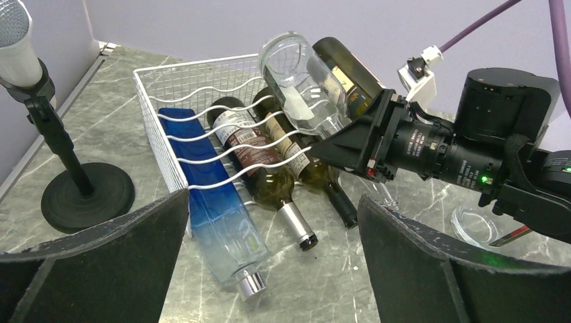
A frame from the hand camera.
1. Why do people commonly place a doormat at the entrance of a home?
It allows people to wipe dirt and moisture from their shoes before entering.
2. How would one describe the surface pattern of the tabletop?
Mottled grey, resembling stone or concrete.
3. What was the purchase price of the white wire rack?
The photo cannot show that.
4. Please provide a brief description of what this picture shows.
A black robotic gripper is near a clear bottle-shaped object above a white wire rack holding several bottles on a grey surface.
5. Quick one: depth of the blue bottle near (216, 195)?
39.2 cm.
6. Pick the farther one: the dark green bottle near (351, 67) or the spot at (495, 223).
The spot at (495, 223).
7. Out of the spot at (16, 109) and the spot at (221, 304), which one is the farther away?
The spot at (16, 109).
